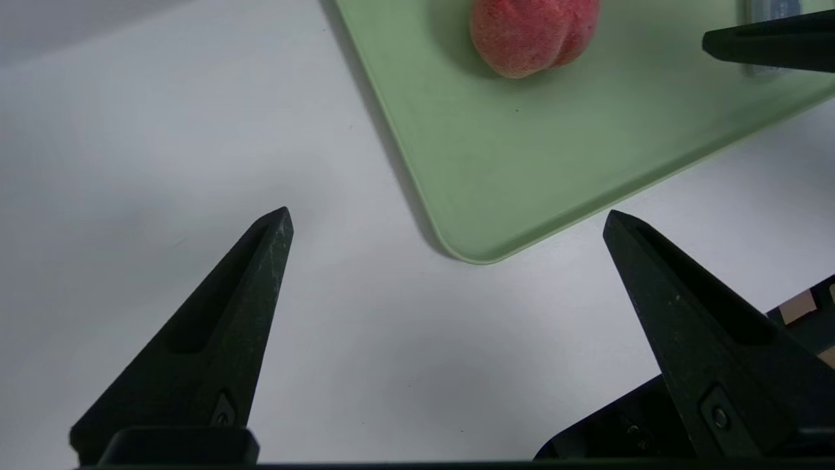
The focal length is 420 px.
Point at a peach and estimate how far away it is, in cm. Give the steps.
Pixel: (531, 34)
Opposite edges: (472, 39), (591, 39)
Apparent size = 591 − 472 = 119 px
True size ≈ 6.7 cm
Distance from the camera = focal length × true size / apparent size = 420 × 6.7 / 119 = 23.6 cm
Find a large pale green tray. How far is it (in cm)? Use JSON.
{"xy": [537, 147], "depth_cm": 29.1}
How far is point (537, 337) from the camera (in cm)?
29.9
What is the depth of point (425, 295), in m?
0.283
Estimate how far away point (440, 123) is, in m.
0.278
